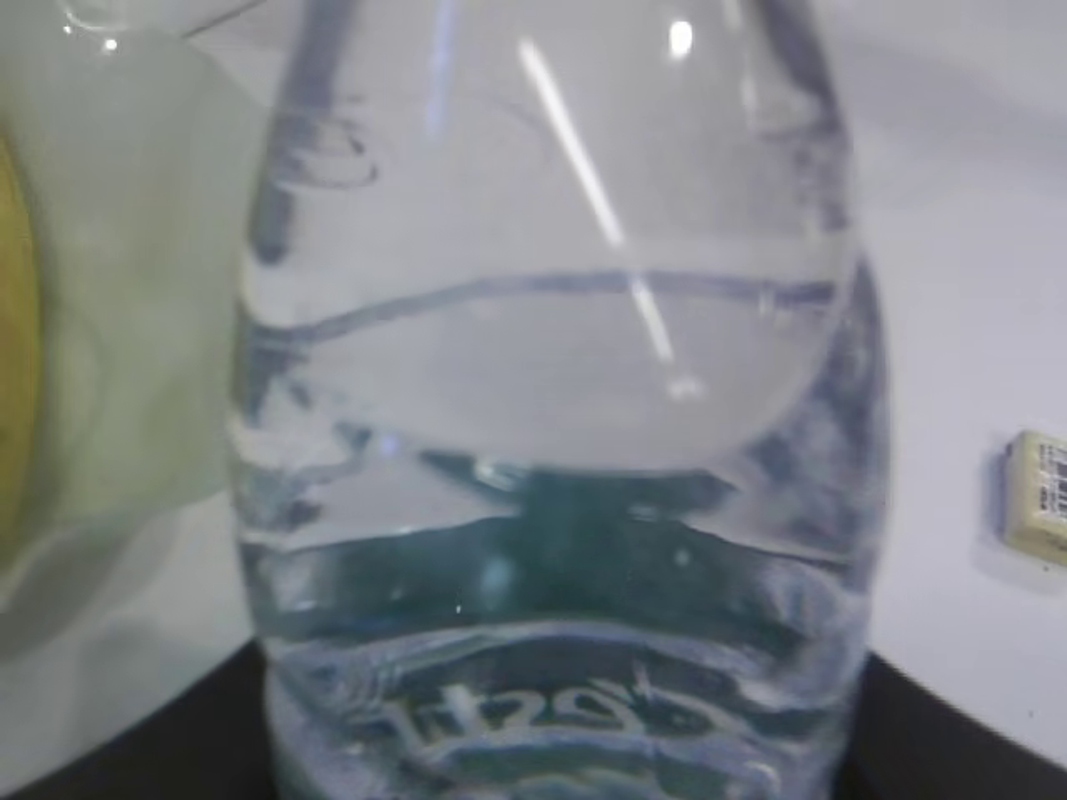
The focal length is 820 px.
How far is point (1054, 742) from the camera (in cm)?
18.3
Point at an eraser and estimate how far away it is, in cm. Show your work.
Location: (1036, 494)
Edges: (1033, 430), (1033, 557)
Apparent size = 557 - 430 = 127 px
Real size ≈ 3.5 cm
Depth = focal length * real size / apparent size = 820 * 3.5 / 127 = 22.6 cm
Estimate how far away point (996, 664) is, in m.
0.194
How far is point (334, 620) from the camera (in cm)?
9.0
